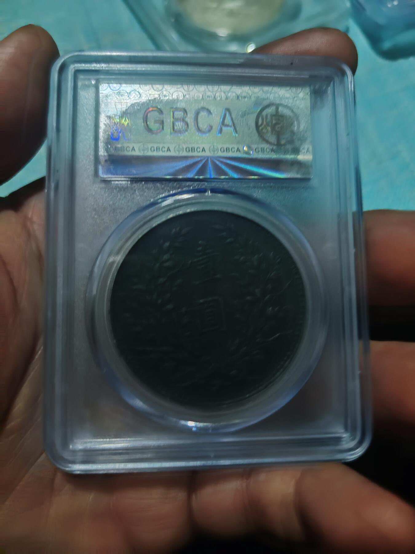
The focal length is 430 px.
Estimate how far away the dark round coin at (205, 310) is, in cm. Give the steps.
Opposite edges: (84, 310), (326, 310)
Actual size ≈ 4.9 cm
Size in pixels = 326 - 84 = 242 px
Distance from the camera = focal length · actual size / size in pixels = 430 · 4.9 / 242 = 8.7 cm
